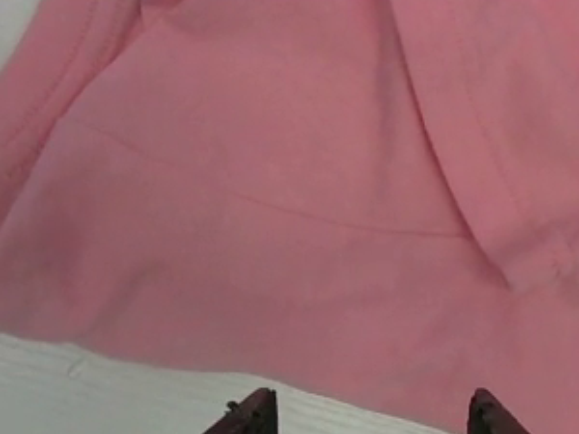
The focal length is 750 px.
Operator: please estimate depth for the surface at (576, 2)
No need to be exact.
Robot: 0.25 meters
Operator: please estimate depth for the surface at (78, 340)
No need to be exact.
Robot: 0.25 meters
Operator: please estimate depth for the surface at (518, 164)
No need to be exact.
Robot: 0.25 meters
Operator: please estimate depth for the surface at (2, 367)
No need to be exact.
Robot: 0.25 meters
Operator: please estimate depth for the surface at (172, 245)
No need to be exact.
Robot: 0.25 meters
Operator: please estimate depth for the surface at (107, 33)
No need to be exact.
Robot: 0.24 meters
